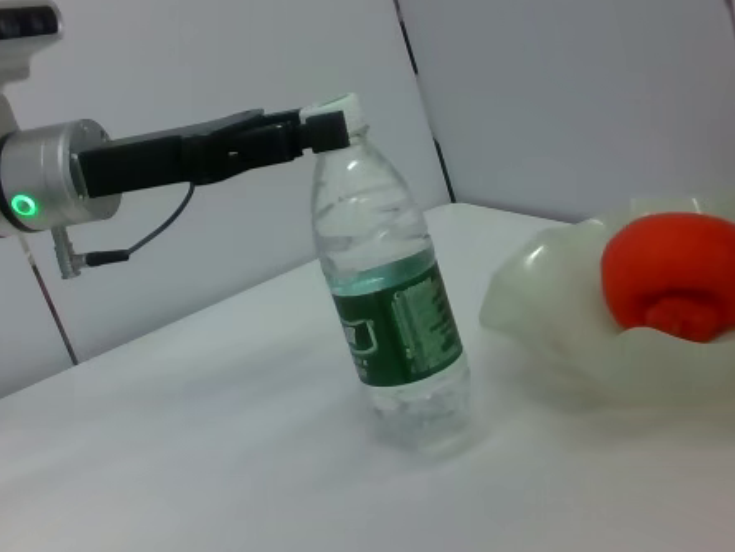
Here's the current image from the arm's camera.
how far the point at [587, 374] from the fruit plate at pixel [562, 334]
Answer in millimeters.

74 mm

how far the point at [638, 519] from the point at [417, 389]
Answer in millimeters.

147 mm

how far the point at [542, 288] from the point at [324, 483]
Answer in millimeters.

184 mm

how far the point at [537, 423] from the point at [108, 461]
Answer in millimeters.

300 mm

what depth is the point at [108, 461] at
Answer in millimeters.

679 mm

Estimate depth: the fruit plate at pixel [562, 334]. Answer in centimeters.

61.5 cm

